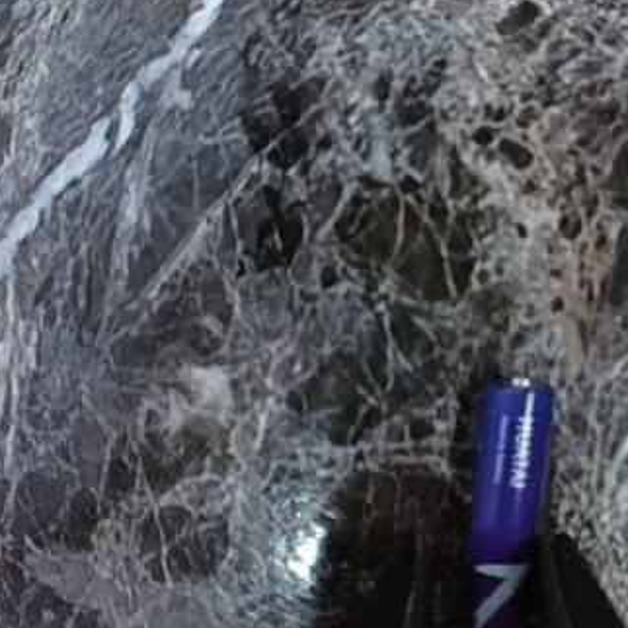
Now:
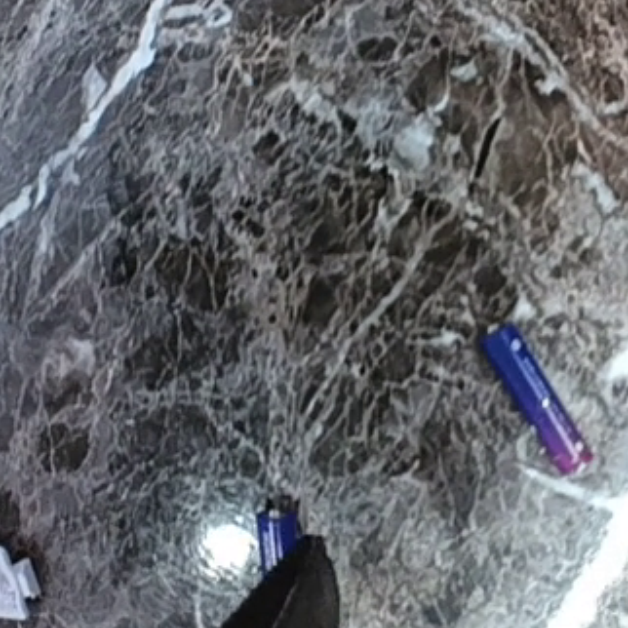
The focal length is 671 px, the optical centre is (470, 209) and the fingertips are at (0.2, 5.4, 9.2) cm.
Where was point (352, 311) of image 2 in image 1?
out of view
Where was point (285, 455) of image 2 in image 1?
[584, 528]
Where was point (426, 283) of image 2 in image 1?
out of view
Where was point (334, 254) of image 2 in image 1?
out of view
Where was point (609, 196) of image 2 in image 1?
out of view
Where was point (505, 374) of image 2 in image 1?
out of view
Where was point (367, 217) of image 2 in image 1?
out of view
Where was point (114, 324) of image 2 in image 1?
[265, 337]
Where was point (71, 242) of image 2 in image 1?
[180, 203]
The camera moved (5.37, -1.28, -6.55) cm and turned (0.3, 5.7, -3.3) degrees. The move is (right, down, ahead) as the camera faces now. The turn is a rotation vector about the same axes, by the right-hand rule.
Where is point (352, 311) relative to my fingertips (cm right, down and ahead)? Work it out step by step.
In image 1: out of view, so can't triangulate
Depth ≈ 16.9 cm
Right of the camera = (x - centre x) × depth / focal length = (352 - 470) × 16.9 / 671 = -3.0 cm
Down from the camera = (y - centre y) × depth / focal length = (311 - 209) × 16.9 / 671 = 2.6 cm
From the fingertips = (right, down, depth) - fingertips = (-3.0, 2.6, 16.9) - (0.2, 5.4, 9.2) = (-3.2, -2.8, 7.7) cm
Would closing now pinch that exact spot? no
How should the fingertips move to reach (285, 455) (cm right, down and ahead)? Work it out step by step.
In image 1: (584, 528)
Lens distortion: too large to triangulate
Depth ≈ 16.3 cm
Right of the camera ≈ -4.8 cm
Down from the camera ≈ 6.4 cm
From the fingertips = (right, down, depth) - fingertips = (-4.8, 6.4, 16.3) - (0.2, 5.4, 9.2) = (-5.0, 1.0, 7.1) cm
Would closing now pinch that exact spot? no
